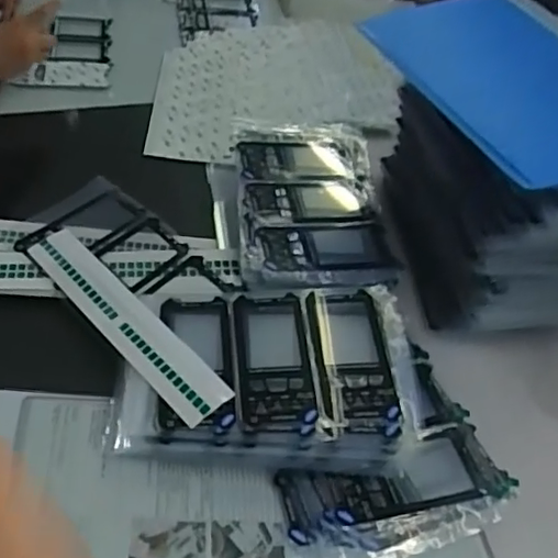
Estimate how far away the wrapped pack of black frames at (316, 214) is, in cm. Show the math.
Opposite edges: (316, 127), (316, 287)
Physical span ≈ 19.0 cm
Span in pixels = 287 − 127 = 160 px
Focal length ≈ 640 px
Depth = focal length × physical span / span in pixels = 640 × 19.0 / 160 = 76.0 cm
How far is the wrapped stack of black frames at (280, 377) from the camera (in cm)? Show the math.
Opposite edges: (116, 391), (413, 391)
Physical span ≈ 28.7 cm
Span in pixels = 413 − 116 = 297 px
Depth = focal length × physical span / span in pixels = 640 × 28.7 / 297 = 61.8 cm
